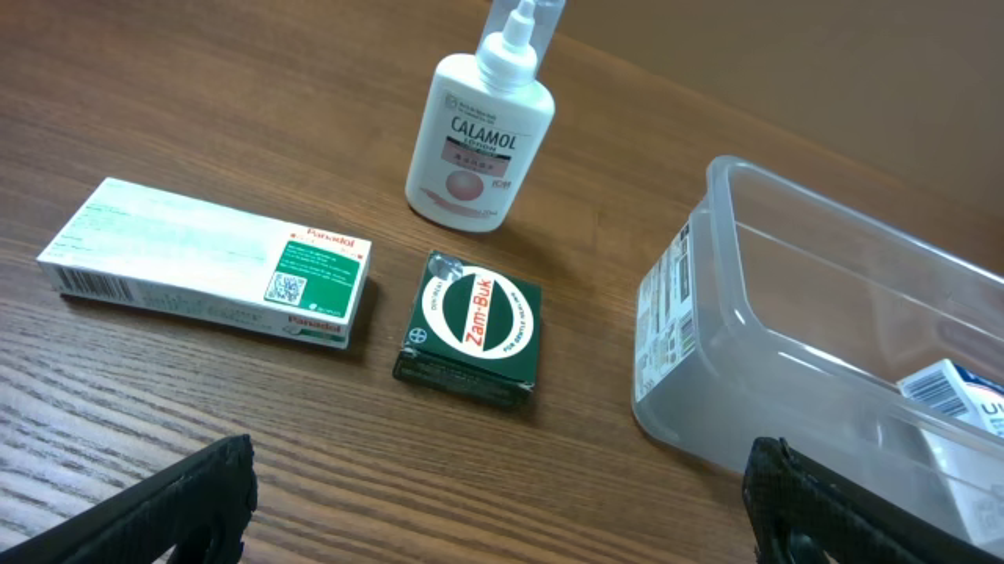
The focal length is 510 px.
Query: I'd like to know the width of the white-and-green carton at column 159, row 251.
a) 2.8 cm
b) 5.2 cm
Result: b
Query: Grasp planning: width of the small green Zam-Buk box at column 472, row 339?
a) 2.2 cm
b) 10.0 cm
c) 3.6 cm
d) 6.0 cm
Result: d
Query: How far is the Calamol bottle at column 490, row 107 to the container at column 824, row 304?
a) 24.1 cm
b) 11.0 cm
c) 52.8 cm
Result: a
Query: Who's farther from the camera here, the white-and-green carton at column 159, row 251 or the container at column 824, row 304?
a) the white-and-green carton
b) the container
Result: b
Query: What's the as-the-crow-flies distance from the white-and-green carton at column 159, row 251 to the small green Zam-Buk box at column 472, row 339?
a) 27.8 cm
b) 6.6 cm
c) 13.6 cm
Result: c
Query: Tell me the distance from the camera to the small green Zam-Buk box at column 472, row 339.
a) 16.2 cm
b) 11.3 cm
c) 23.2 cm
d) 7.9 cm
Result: c
